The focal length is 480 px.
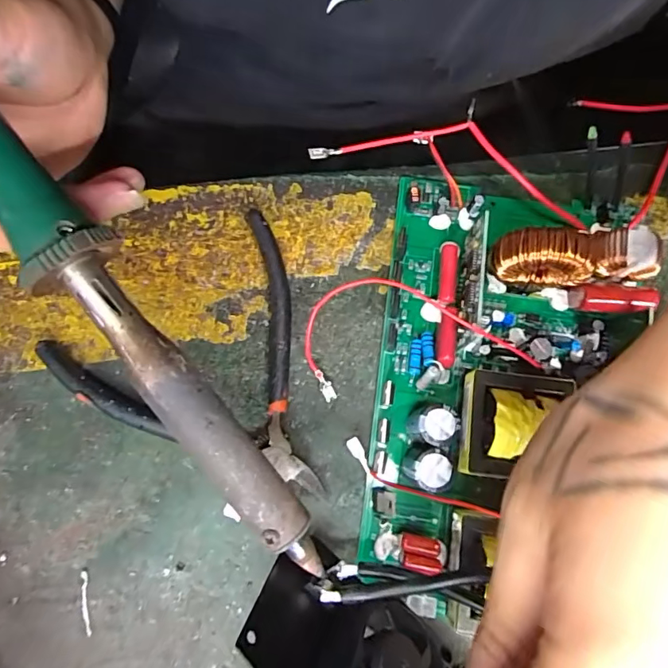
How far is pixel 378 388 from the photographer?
233 mm

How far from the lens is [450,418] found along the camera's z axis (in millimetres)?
199

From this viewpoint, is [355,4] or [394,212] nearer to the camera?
[355,4]

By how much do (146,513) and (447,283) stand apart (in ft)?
0.574

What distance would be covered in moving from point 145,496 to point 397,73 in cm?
25.3

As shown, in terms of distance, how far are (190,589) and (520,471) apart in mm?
164

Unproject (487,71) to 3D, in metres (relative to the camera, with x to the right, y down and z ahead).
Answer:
(0.080, -0.137, 0.252)

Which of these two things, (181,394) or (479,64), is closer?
(181,394)

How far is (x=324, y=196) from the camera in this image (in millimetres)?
256

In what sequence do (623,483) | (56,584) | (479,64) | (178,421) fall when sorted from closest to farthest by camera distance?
(623,483) → (178,421) → (56,584) → (479,64)

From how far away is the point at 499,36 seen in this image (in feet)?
0.760

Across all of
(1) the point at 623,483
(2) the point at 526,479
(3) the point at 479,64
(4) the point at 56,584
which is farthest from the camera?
(3) the point at 479,64

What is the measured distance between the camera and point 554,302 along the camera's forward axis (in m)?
0.242

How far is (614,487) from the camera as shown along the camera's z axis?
10.1 centimetres

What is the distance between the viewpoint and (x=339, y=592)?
0.170m

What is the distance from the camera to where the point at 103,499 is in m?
0.222

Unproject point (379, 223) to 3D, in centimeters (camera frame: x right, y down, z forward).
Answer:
(2.4, -5.9, 25.4)

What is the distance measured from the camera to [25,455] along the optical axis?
0.227m

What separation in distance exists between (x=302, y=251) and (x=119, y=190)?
0.094m

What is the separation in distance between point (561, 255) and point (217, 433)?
155 mm

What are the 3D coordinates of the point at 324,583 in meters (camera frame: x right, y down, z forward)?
(-0.004, 0.093, 0.180)

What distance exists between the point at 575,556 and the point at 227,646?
0.173 m

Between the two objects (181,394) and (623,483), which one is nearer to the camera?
(623,483)
